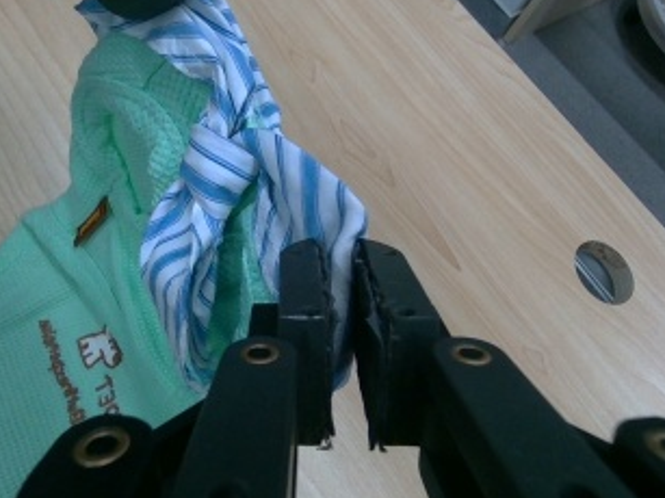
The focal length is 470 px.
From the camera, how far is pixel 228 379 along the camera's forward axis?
0.06 meters

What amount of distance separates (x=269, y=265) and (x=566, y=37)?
1.65m

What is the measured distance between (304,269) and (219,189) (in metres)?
0.03

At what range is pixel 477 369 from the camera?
0.221 ft

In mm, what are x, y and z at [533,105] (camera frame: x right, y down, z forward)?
(168, -121, 405)

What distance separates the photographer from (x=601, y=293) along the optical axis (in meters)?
0.35

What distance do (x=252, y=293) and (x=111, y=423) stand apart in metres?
0.04

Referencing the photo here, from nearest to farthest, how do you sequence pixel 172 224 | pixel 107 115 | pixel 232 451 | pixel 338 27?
1. pixel 232 451
2. pixel 172 224
3. pixel 107 115
4. pixel 338 27

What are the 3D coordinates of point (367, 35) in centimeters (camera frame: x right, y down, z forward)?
(2.7, -17.3, 38.3)

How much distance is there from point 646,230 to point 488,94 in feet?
0.53

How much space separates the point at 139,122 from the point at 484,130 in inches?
11.93

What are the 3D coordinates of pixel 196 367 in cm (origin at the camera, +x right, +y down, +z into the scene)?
(-3.0, 2.6, 10.2)

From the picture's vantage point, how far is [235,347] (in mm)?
69

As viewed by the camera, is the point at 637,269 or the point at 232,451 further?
the point at 637,269

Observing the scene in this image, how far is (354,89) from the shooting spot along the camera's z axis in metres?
0.35

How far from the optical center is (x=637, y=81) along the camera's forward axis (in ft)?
4.75

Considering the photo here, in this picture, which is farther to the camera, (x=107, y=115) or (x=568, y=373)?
(x=568, y=373)

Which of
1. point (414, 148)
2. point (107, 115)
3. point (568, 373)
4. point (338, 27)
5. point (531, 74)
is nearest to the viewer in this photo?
point (107, 115)

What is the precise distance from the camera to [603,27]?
151.9 cm

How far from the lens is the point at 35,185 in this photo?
25.4 cm

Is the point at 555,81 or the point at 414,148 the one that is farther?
the point at 555,81

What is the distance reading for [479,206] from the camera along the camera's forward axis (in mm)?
344

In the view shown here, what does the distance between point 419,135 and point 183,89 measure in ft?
0.83
